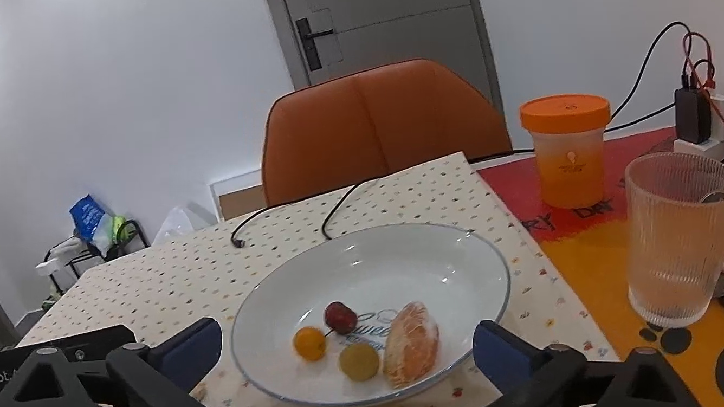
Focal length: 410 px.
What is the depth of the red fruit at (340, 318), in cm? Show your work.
Physical size ≈ 2.5 cm
Edges: (326, 308), (354, 328)
Size in the image = √((354 − 326)² + (328 − 308)²) = 34 px
Depth = focal length × physical size ÷ size in the image = 410 × 2.5 ÷ 34 = 30.1 cm
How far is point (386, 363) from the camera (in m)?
0.246
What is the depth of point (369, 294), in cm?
33.6
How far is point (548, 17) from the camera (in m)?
1.006
